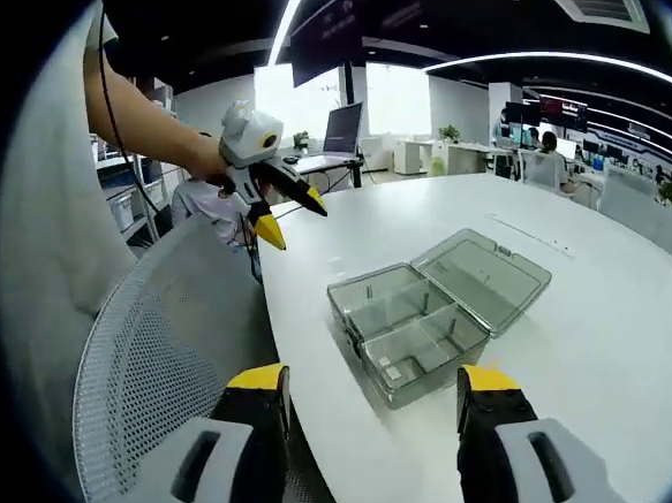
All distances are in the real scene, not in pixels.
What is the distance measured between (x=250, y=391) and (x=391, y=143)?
504.4cm

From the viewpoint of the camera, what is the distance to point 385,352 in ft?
0.723

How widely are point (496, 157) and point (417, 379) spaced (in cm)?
410.8

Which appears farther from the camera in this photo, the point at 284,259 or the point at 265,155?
the point at 284,259

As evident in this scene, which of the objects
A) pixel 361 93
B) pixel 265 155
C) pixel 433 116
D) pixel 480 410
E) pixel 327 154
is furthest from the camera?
pixel 433 116

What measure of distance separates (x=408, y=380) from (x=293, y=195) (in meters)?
0.282

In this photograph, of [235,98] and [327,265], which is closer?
[327,265]

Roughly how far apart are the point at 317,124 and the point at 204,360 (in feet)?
13.801

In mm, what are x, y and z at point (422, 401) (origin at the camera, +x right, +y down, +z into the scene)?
(79, 143, 189)

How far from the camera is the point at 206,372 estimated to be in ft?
0.606

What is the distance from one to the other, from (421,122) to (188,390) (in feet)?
17.711

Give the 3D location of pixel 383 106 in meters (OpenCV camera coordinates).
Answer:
(0.839, -2.858, 4.086)

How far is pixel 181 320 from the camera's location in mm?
200

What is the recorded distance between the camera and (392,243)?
486mm

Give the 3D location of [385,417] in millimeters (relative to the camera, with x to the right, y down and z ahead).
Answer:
(41, 152, 181)

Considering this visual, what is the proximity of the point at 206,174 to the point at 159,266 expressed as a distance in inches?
6.28

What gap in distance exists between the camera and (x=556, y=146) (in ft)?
4.840

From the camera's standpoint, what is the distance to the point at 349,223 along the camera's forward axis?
1.996 feet

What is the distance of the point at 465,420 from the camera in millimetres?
65

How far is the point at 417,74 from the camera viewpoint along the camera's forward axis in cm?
383.0

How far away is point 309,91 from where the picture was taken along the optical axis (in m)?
3.475

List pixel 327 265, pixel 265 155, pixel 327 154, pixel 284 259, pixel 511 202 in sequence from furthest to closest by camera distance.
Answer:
pixel 327 154, pixel 511 202, pixel 284 259, pixel 327 265, pixel 265 155

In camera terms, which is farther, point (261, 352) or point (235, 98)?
point (235, 98)
